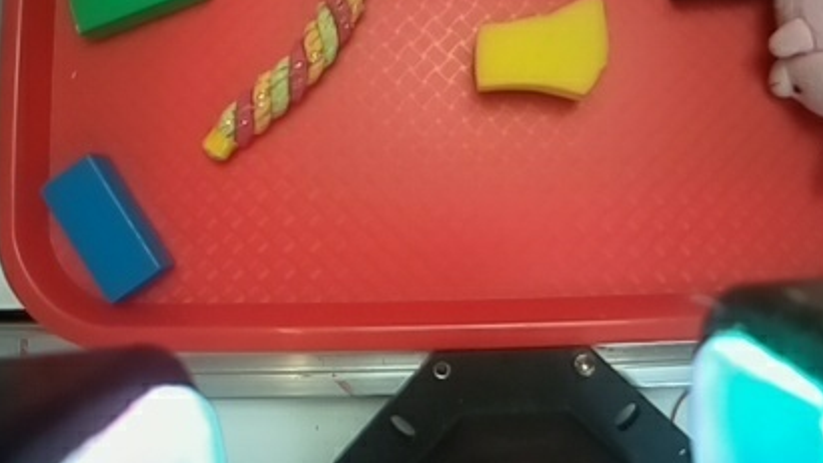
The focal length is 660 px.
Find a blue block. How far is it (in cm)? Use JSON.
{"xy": [97, 211], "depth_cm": 28.5}
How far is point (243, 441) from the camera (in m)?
0.288
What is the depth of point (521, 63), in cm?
29.3
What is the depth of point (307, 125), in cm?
30.4
